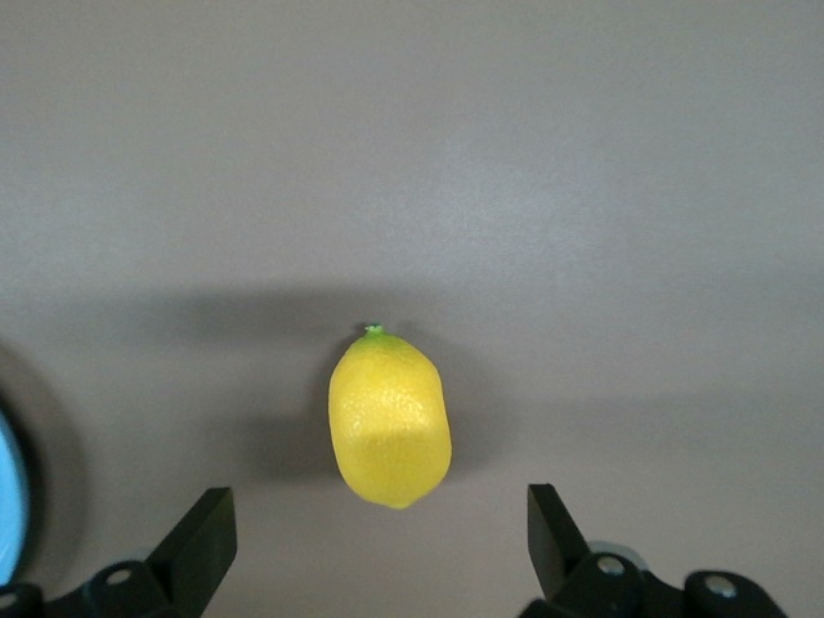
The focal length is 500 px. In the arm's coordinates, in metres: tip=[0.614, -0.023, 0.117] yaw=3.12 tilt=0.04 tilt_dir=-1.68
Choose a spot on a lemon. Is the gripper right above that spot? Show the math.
Lemon: pixel (388, 420)
Where the gripper would land: (389, 432)
Gap right in the picture ≈ -0.001 m
Gap up in the picture ≈ 0.006 m
Picture right, in the arm's axes = (cos(yaw), sin(yaw)) = (cos(3.12), sin(3.12)) = (-1.000, 0.022)
Picture up, in the arm's axes = (-sin(yaw), cos(yaw)) = (-0.022, -1.000)
Move = gap right * picture right + gap up * picture up = -0.001 * (-1.000, 0.022) + 0.006 * (-0.022, -1.000) = (0.001, -0.006) m
New position = tip + move = (0.614, -0.023) + (0.001, -0.006) = (0.615, -0.029) m
Distance to move = sqrt(0.001^2 + (-0.006)^2) = 0.006 m
Lined up (within 0.02 m)? 0.006 < 0.02, so yes
